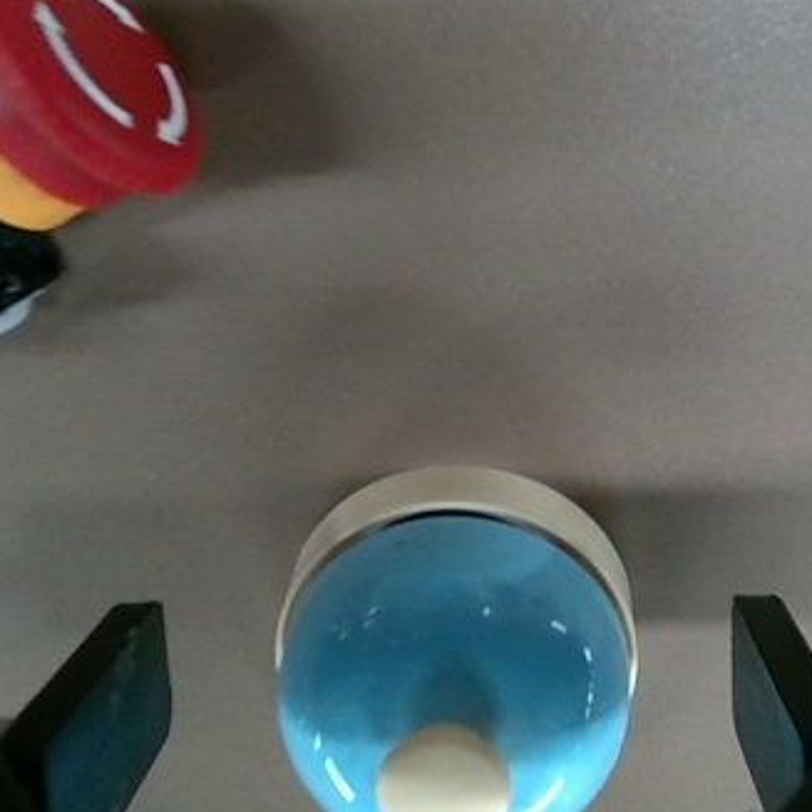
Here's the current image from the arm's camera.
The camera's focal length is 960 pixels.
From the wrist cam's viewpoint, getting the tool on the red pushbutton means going up.
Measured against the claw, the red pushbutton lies left.
